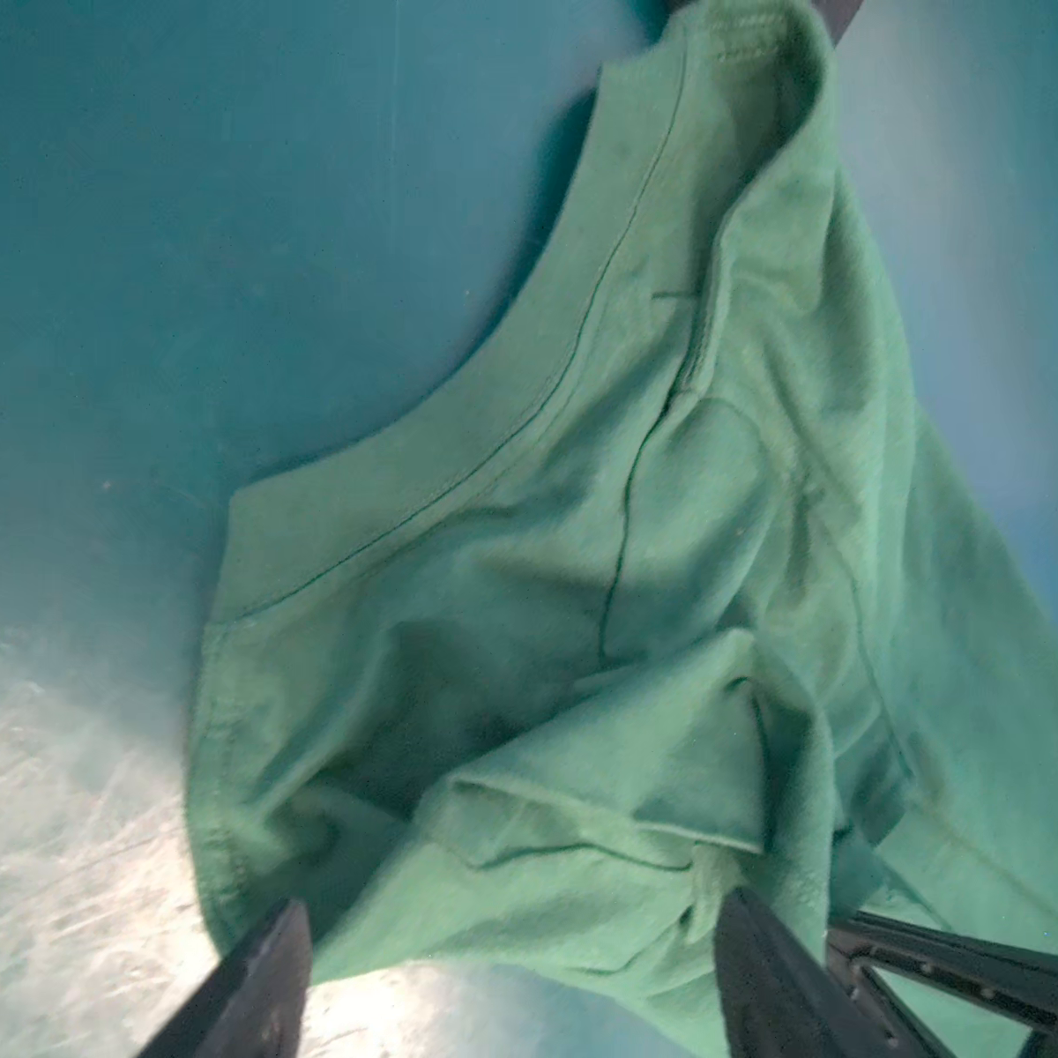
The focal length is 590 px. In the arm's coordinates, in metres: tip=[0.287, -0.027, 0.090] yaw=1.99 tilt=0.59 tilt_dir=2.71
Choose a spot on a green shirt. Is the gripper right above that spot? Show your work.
Green shirt: pixel (632, 641)
Going straight down, the gripper lands at: (379, 732)
Error right in the picture ≈ 0.083 m
Error up in the picture ≈ 0.016 m
Picture right, in the arm's axes = (cos(yaw), sin(yaw)) = (cos(1.99), sin(1.99)) = (-0.407, 0.913)
Picture up, in the arm's axes = (-sin(yaw), cos(yaw)) = (-0.913, -0.407)
Move = error right * picture right + error up * picture up = 0.083 * (-0.407, 0.913) + 0.016 * (-0.913, -0.407) = (-0.048, 0.069) m
New position = tip + move = (0.287, -0.027) + (-0.048, 0.069) = (0.239, 0.042) m
Distance to move = sqrt((-0.048)^2 + 0.069^2) = 0.084 m
Lined up (within 0.02 m)? 0.084 >= 0.02, so no
